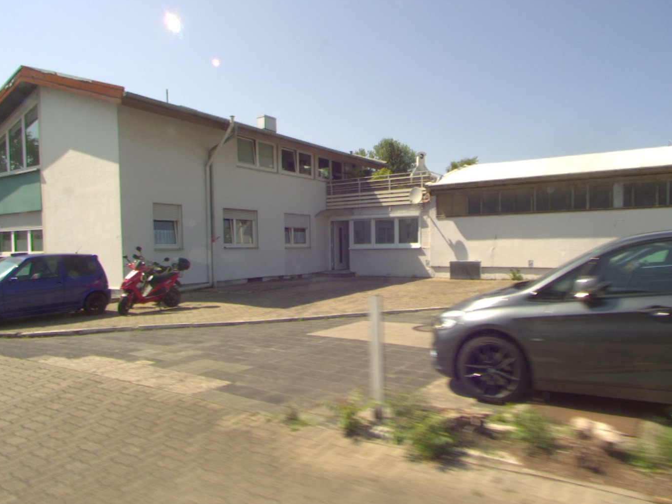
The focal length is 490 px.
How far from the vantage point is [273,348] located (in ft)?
23.3

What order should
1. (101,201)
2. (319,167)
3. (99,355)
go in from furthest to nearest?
1. (319,167)
2. (101,201)
3. (99,355)

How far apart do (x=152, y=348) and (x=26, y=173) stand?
42.8 ft

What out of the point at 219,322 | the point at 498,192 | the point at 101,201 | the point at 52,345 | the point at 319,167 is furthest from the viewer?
the point at 319,167

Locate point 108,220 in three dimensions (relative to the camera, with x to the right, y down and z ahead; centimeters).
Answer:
(-650, -86, 1446)

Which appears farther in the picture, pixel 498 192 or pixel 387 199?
pixel 387 199

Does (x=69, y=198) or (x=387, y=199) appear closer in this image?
(x=69, y=198)

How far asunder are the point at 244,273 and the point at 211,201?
285 cm

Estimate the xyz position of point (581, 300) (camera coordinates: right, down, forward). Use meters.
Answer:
(2.13, 0.40, 4.08)

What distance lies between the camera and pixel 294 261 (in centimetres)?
2010

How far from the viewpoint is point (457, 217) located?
18461 millimetres

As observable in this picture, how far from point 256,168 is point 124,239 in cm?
586

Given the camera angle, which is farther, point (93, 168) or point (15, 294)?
point (93, 168)

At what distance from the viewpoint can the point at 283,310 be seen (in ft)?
36.7

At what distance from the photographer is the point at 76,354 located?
6945 millimetres

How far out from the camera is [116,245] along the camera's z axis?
14.3 m

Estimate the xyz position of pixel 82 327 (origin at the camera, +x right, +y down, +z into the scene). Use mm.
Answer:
(-4754, 1370, 9487)

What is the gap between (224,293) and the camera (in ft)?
48.5

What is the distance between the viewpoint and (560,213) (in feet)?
53.4

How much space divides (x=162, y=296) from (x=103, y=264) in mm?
1479

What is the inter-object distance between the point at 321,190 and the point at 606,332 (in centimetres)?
1831

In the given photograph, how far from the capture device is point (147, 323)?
31.7ft

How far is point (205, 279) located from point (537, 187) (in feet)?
38.7
